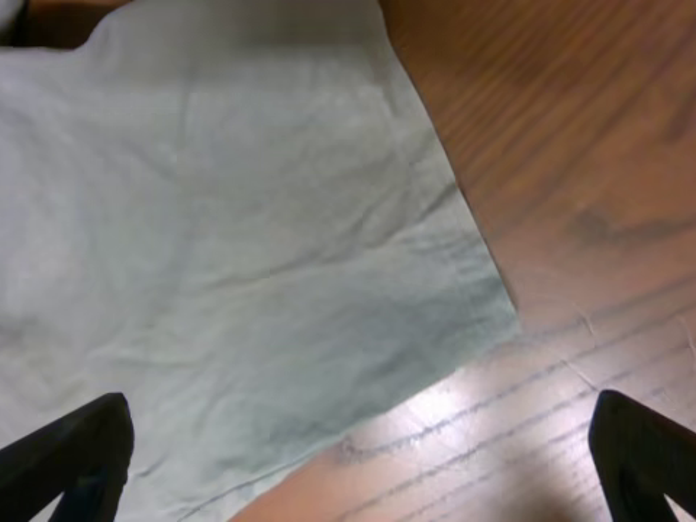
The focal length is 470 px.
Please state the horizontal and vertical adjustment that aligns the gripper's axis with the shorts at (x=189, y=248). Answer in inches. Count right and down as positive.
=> -3.5, 1.0
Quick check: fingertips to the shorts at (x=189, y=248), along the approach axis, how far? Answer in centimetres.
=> 15.3
